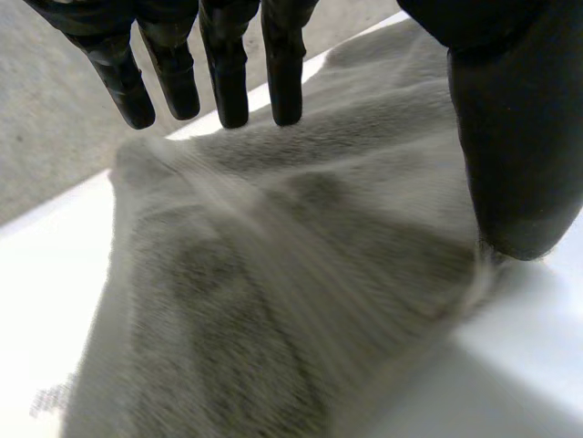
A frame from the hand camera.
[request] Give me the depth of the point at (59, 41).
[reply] 534mm
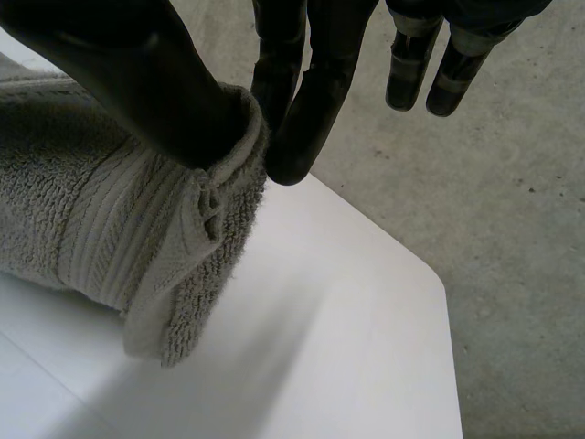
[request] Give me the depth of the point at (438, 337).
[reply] 490mm
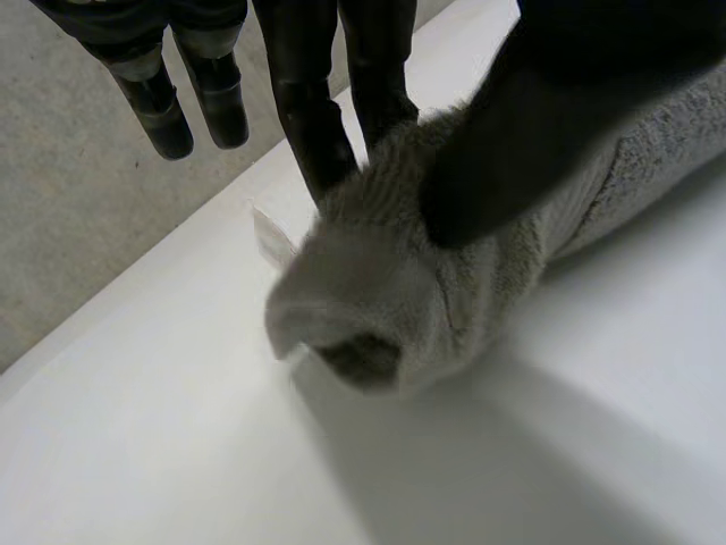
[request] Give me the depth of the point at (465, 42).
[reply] 577mm
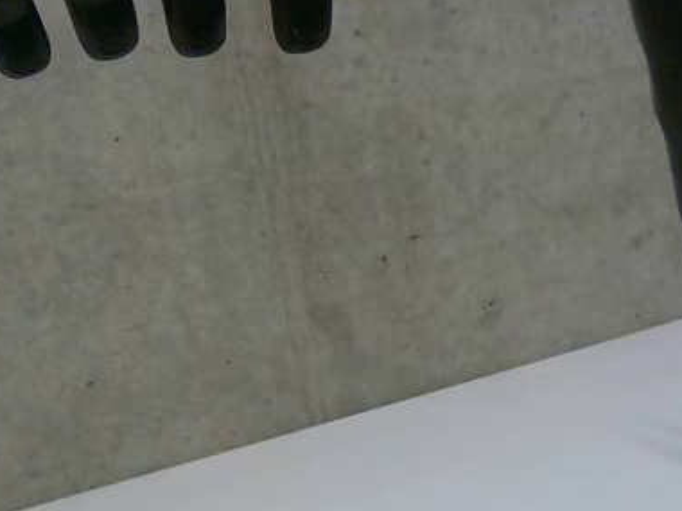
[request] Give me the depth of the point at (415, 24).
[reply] 719mm
